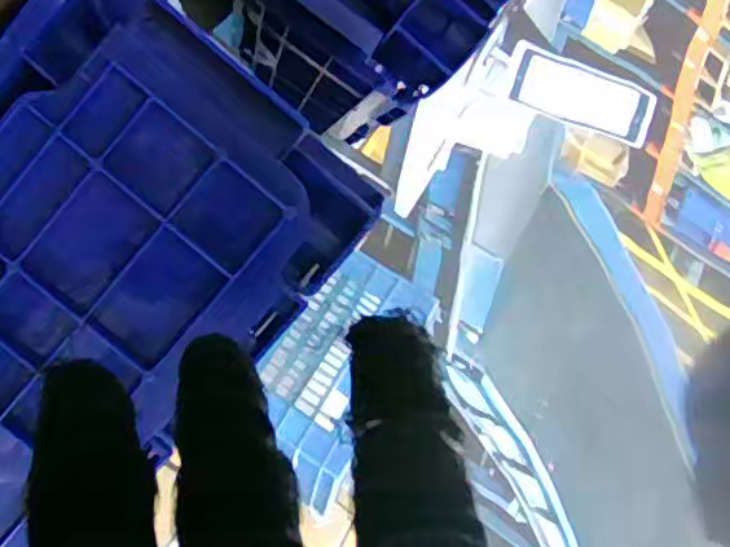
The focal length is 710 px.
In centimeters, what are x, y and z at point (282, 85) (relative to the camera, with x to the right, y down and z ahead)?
(-5.5, -12.3, 45.6)

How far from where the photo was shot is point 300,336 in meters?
0.53

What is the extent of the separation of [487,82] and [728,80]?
30.1cm

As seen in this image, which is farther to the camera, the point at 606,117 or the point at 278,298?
the point at 606,117

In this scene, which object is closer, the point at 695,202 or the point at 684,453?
the point at 684,453

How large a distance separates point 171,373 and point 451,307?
0.39 meters

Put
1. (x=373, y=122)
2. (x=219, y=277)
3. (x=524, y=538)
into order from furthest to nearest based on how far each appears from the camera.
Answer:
(x=524, y=538) → (x=373, y=122) → (x=219, y=277)

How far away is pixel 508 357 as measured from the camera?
59.6cm

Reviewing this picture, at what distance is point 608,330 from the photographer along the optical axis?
2.127 feet

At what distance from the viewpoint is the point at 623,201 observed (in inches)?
28.04

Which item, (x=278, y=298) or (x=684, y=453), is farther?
(x=684, y=453)

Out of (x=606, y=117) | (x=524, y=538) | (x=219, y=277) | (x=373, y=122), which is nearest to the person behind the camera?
(x=219, y=277)

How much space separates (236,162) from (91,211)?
0.05 meters

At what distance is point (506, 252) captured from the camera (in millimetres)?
635

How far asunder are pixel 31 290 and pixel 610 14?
75.2 centimetres

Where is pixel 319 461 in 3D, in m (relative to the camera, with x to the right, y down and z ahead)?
(-0.034, 0.129, 0.499)

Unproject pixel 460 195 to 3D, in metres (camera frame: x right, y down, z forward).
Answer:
(0.077, -0.068, 0.638)

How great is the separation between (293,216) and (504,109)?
0.52m

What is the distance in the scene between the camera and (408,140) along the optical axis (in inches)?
25.07

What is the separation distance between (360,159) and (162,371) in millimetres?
409

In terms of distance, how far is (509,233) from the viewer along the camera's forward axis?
643 mm

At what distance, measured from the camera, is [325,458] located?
501mm

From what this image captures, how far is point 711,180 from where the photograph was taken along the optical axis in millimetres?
769
